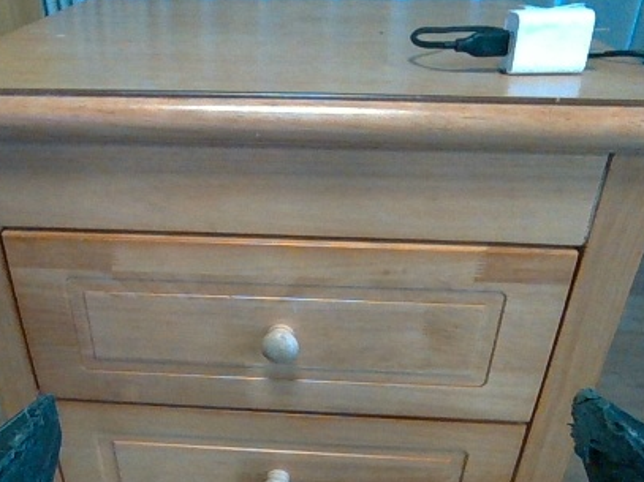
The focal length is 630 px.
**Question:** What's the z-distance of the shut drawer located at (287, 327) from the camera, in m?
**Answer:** It's about 0.430 meters away.

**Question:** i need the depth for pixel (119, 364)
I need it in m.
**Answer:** The depth is 0.449 meters.

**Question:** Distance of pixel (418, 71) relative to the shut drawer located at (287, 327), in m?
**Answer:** Around 0.187 meters.

